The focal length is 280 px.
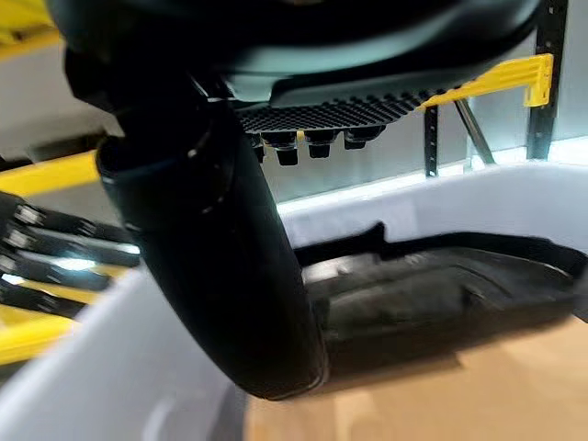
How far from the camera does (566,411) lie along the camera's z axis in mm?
123

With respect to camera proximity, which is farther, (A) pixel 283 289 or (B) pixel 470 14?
(A) pixel 283 289

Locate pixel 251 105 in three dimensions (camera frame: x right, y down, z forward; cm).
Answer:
(-1.1, -3.1, 7.0)

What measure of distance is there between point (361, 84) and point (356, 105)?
1.1 centimetres

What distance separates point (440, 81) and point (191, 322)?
0.08 meters

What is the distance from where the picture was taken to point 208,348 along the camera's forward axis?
7.8 cm

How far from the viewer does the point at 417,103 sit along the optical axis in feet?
0.24

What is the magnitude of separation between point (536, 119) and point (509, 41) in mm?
700

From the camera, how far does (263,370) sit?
8.4cm

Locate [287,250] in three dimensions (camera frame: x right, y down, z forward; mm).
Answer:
(-2, 6, 76)

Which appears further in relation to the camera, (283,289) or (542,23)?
(542,23)

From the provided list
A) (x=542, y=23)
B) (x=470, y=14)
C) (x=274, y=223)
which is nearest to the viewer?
(x=470, y=14)

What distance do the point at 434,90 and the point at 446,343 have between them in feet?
0.54

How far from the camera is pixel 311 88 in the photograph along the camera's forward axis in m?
0.06

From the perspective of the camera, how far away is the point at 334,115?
79 millimetres

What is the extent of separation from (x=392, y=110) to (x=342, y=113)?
1.4 cm

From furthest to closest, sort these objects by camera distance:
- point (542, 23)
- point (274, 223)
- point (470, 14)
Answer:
point (542, 23) → point (274, 223) → point (470, 14)

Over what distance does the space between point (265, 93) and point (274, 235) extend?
0.03m

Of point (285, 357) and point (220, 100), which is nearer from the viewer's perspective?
point (220, 100)

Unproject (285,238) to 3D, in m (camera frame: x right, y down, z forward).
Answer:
(-0.002, 0.003, 0.076)

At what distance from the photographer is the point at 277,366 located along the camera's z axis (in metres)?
0.08

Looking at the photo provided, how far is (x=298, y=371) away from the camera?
8.9 centimetres

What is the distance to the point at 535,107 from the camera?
1.820 ft
